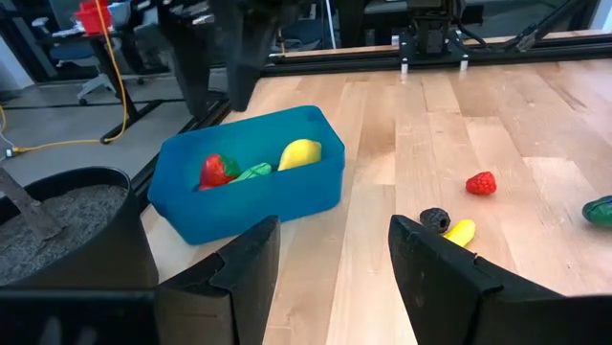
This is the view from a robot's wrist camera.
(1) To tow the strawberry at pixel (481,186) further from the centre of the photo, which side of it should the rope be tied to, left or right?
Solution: Right
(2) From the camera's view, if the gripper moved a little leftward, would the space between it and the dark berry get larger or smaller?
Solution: Larger
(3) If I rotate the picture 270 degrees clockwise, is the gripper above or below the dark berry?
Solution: Below
